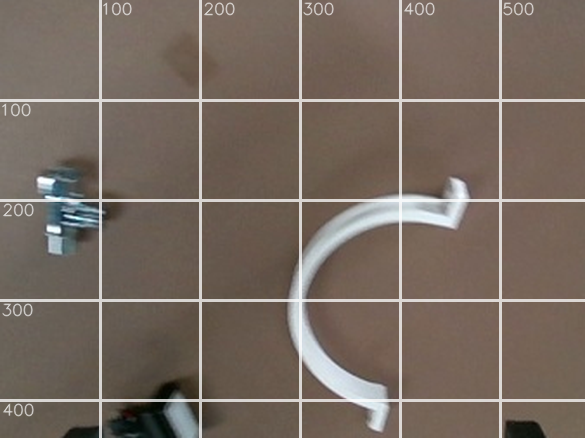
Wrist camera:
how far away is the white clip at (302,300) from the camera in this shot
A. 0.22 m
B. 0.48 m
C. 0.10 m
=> B
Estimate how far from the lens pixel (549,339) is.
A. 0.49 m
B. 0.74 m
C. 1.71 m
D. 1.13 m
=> A
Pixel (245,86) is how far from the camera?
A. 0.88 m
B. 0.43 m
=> B
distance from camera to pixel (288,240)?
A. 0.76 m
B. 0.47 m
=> B
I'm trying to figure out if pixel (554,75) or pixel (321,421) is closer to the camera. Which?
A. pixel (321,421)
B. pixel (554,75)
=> B
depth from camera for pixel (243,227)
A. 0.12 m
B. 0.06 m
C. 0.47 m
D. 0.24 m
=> C
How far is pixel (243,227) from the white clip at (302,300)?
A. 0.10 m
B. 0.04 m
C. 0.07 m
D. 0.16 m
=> C
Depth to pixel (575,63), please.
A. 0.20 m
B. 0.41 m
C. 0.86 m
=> B
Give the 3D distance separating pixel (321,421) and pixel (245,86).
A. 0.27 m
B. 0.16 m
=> A
